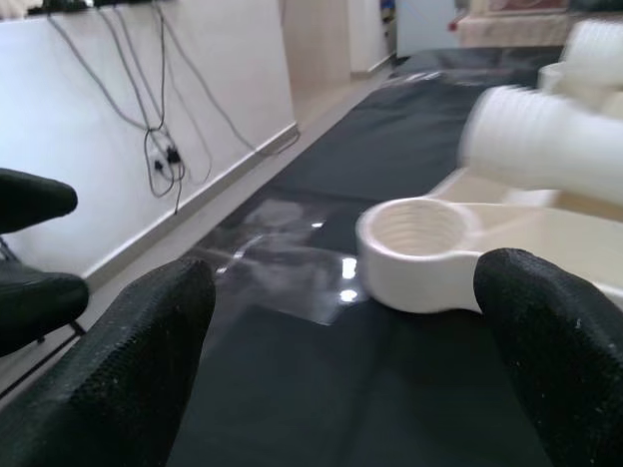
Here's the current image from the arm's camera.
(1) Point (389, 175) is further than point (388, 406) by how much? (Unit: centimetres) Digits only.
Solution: 18.5
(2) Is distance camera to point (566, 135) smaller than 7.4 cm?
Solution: nope
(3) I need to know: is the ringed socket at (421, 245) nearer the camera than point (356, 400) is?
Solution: nope
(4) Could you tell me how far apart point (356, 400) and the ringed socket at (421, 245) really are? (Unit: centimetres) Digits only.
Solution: 8.4
